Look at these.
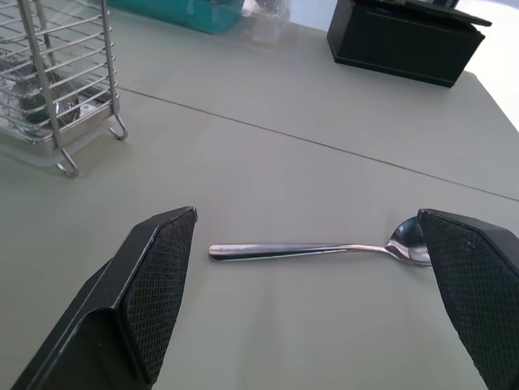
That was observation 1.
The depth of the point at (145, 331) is 6.4 cm.
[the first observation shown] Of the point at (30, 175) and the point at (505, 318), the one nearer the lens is the point at (505, 318).
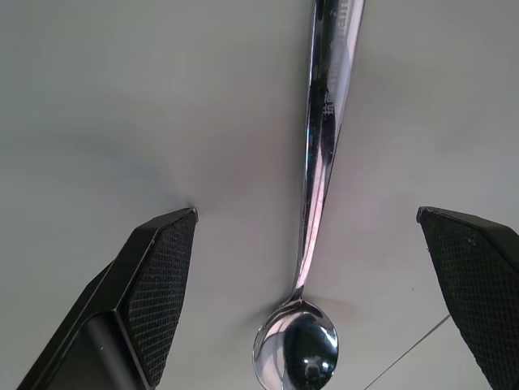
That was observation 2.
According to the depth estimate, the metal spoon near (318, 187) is 10.3 cm from the camera.
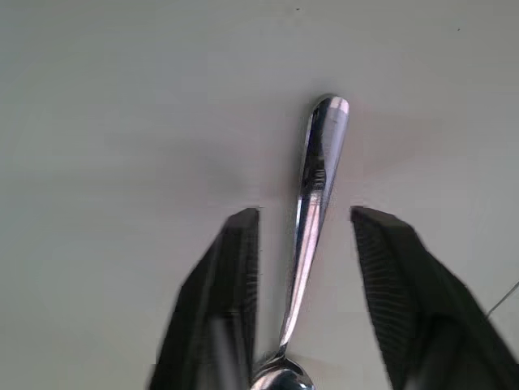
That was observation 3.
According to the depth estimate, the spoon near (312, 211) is 11.3 cm from the camera.
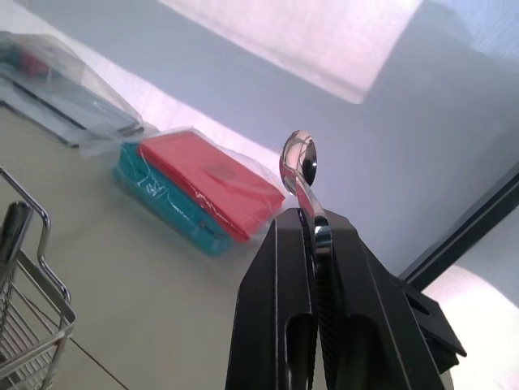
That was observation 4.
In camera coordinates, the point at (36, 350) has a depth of 17.1 cm.
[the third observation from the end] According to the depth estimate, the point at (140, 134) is 8.7 cm from the camera.
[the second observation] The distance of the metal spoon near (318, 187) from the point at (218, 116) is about 3.9 cm.
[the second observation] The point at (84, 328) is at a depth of 5.4 cm.
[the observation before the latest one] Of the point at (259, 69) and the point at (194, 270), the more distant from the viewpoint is the point at (259, 69).
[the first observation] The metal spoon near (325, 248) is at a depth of 21.5 cm.
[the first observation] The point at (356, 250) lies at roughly 22.0 cm from the camera.
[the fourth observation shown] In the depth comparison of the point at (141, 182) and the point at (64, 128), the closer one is the point at (141, 182).
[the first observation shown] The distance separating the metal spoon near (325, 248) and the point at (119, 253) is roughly 16.6 cm.
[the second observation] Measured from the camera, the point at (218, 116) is 8.9 cm away.
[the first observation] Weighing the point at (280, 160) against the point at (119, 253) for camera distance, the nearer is the point at (119, 253).
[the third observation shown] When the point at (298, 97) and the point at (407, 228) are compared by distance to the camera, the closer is the point at (407, 228).
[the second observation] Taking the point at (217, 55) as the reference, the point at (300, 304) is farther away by 5.3 cm.
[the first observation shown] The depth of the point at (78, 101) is 24.3 cm.
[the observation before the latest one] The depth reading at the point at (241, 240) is 8.4 cm.
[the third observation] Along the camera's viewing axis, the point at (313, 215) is 11.3 cm out.
